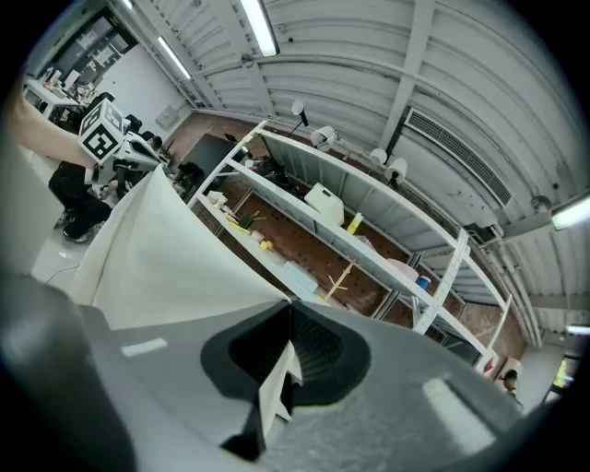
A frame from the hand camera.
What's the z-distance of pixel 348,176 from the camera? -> 0.963 m
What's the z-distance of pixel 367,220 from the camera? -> 1.313 m
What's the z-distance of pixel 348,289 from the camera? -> 1.272 m
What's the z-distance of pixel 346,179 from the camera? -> 1.012 m
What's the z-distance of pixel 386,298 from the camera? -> 1.103 m
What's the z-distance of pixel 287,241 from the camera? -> 1.508 m
